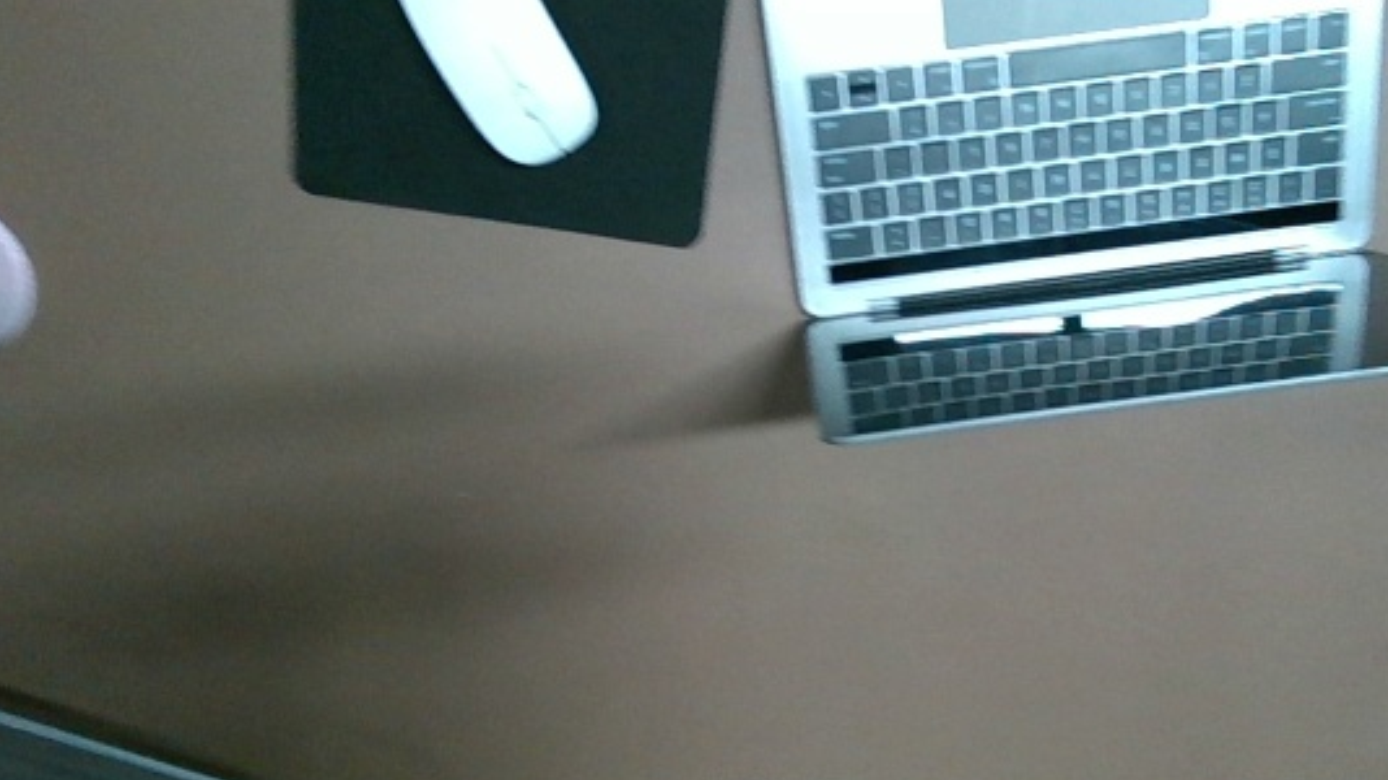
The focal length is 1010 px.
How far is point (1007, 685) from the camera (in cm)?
61.0
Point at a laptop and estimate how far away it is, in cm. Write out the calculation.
Location: (1074, 63)
Opposite edges: (784, 156), (1378, 82)
Size in pixels = √((1378 - 784)² + (156 - 82)²) = 599 px
Actual size ≈ 30.2 cm
Distance = focal length · actual size / size in pixels = 1010 · 30.2 / 599 = 50.9 cm
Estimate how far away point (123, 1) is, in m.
0.472
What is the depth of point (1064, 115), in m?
0.502
